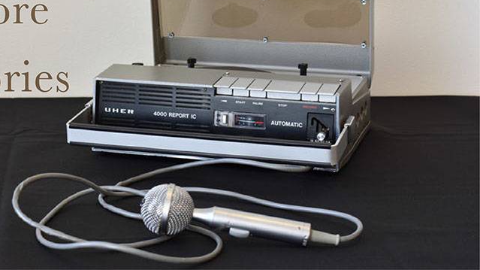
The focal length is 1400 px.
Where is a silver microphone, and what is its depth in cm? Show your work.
Location: (240, 224)
Edge pixels: (142, 204), (339, 239)
Span in pixels = √((339 − 142)² + (239 − 204)²) = 200 px
True span ≈ 17.3 cm
Distance from the camera = focal length × true span / span in pixels = 1400 × 17.3 / 200 = 121.1 cm
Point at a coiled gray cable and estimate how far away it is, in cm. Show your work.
Location: (135, 216)
Edge pixels: (21, 216), (357, 219)
Span in pixels = √((357 − 21)² + (219 − 216)²) = 336 px
True span ≈ 29.6 cm
Distance from the camera = focal length × true span / span in pixels = 1400 × 29.6 / 336 = 123.3 cm
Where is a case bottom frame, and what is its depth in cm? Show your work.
Location: (211, 146)
Edge pixels: (67, 137), (351, 153)
Span in pixels = √((351 − 67)² + (153 − 137)²) = 284 px
True span ≈ 28.3 cm
Distance from the camera = focal length × true span / span in pixels = 1400 × 28.3 / 284 = 139.5 cm
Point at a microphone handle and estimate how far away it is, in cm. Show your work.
Location: (254, 224)
Edge pixels: (194, 213), (309, 235)
Span in pixels = √((309 − 194)² + (235 − 213)²) = 117 px
True span ≈ 10.2 cm
Distance from the camera = focal length × true span / span in pixels = 1400 × 10.2 / 117 = 122.1 cm
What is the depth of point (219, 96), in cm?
139.8
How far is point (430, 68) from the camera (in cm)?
168.6
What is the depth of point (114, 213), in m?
1.288
